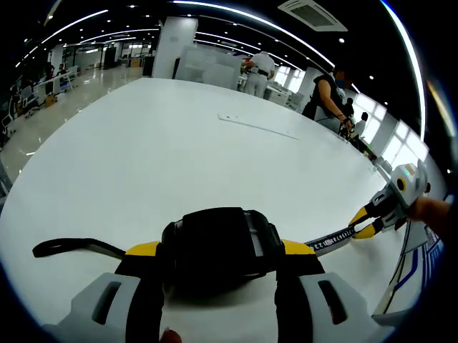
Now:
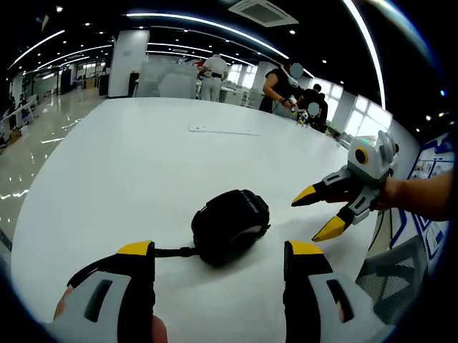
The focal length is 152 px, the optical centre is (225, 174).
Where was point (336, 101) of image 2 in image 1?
[378, 122]
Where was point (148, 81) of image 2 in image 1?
[189, 66]
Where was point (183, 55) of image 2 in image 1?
[232, 49]
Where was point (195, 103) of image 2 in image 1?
[234, 94]
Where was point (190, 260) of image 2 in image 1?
hidden
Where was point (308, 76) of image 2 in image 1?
[354, 90]
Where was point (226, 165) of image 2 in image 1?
[250, 165]
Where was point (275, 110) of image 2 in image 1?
[318, 118]
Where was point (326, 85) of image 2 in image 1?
[370, 103]
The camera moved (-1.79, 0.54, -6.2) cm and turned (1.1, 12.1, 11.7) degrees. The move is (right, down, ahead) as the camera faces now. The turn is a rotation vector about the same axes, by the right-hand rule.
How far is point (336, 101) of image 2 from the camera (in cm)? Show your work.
In image 1: (378, 122)
Lens distortion: too large to triangulate
Depth by eye ≈ 390.6 cm
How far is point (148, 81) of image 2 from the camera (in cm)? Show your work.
In image 1: (189, 66)
Lens distortion: too large to triangulate
Depth by eye ≈ 79.2 cm
